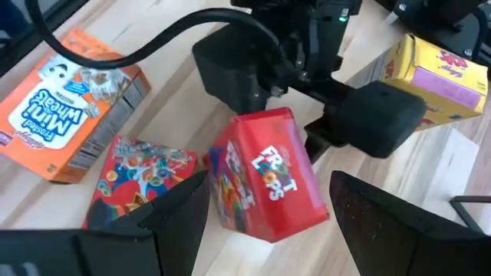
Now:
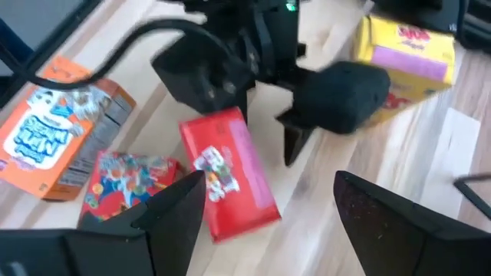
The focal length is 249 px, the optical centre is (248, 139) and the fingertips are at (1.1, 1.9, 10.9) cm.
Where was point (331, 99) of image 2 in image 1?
[373, 120]
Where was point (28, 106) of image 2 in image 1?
[39, 79]
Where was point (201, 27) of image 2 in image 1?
[260, 24]
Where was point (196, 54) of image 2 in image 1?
[244, 50]
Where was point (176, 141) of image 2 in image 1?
[191, 133]
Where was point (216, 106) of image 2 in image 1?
[254, 105]
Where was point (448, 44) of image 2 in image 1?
[483, 73]
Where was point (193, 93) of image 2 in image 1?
[235, 90]
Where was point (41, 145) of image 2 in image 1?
[52, 122]
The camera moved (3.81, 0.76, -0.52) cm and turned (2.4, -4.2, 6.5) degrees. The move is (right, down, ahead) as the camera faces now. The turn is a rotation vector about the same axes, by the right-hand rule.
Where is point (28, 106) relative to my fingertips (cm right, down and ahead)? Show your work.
In image 1: (39, 79)
Lens distortion: small
Without the rotation = (39, 79) rotated by (-2.4, 4.2, -6.5) degrees = (65, 114)
Parallax in x = 65 - 28 = 37 px
Pixels from centre = 65 - 248 = -183 px
Depth = (focal length * move right - pixels from centre * move ahead) / parallax = (249 * 3.81 - (-183) * (-0.52)) / 37 = (948.69 - 95.16) / 37 = 853.53 / 37 = 23.1 cm
Right of the camera ~ -20.7 cm
Down from the camera ~ -3.1 cm
From the fingertips = (right, down, depth) - fingertips = (-20.7, -3.1, 23.1) - (1.1, 1.9, 10.9) = (-21.8, -5.0, 12.2) cm
Would the fingertips close on that exact spot? no
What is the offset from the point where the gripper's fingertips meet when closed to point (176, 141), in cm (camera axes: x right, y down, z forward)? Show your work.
In image 1: (191, 133)
Lens distortion: small
Without the rotation = (191, 133) rotated by (-2.4, 4.2, -6.5) degrees = (210, 149)
Parallax in x = 210 - 176 = 34 px
Pixels from centre = 210 - 248 = -38 px
Depth = (focal length * move right - pixels from centre * move ahead) / parallax = (249 * 3.81 - (-38) * (-0.52)) / 34 = (948.69 - 19.76) / 34 = 928.93 / 34 = 27.3 cm
Right of the camera = (x - centre x) * depth / focal length = (176 - 248) * 27.3 / 249 = -7.9 cm
Down from the camera = (y - centre y) * depth / focal length = (141 - 139) * 27.3 / 249 = 0.2 cm
From the fingertips = (right, down, depth) - fingertips = (-7.9, 0.2, 27.3) - (1.1, 1.9, 10.9) = (-9.0, -1.7, 16.4) cm
Would the fingertips close on that exact spot? no
